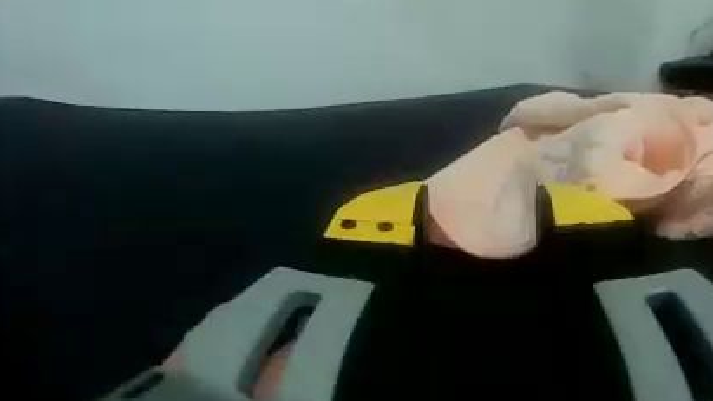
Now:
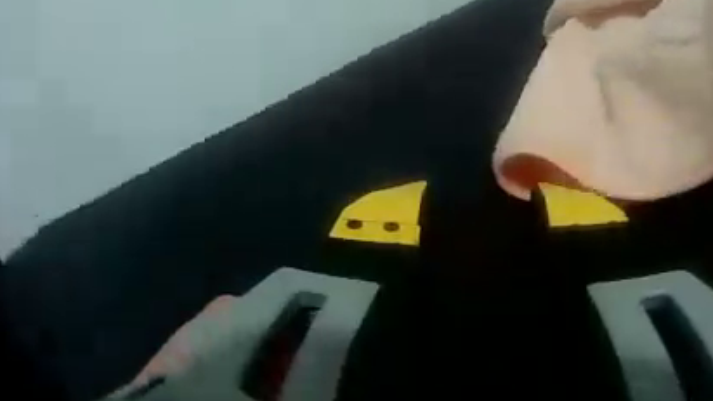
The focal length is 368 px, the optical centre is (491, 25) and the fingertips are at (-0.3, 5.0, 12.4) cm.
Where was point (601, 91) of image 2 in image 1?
[502, 185]
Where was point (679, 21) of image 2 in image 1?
[569, 143]
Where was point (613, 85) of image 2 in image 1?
[512, 179]
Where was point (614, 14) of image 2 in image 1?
[546, 132]
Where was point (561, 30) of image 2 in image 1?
[504, 133]
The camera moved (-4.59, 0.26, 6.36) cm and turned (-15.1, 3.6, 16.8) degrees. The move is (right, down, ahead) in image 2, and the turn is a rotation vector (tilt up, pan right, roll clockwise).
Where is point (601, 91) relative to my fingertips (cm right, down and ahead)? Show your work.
Match in image 1: (502, 185)
Lens distortion: small
Without the rotation = (502, 185) rotated by (15.1, -3.6, -16.8) degrees = (508, 74)
Disparity in x = 508 - 601 = -93 px
Pixels from centre = 508 - 491 = 17 px
Depth = (focal length * move right - pixels from centre * move ahead) / disparity = (368 * (-4.59) - 17 * 6.36) / (-93) = (-1689.12 - 108.12) / (-93) = -1797.24 / (-93) = 19.3 cm
Right of the camera ≈ 6.0 cm
Down from the camera ≈ 3.6 cm
From the fingertips = (right, down, depth) - fingertips = (6.0, 3.6, 19.3) - (-0.3, 5.0, 12.4) = (6.3, -1.4, 6.9) cm
Would closing now pinch that exact spot? no
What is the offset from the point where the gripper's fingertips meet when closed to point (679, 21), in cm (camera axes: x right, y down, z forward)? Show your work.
Match in image 1: (569, 143)
Lens distortion: too large to triangulate
Depth by eye ≈ 15.5 cm
Right of the camera ≈ 8.7 cm
Down from the camera ≈ -0.2 cm
From the fingertips = (right, down, depth) - fingertips = (8.7, -0.2, 15.5) - (-0.3, 5.0, 12.4) = (9.0, -5.2, 3.1) cm
Would closing now pinch that exact spot? no
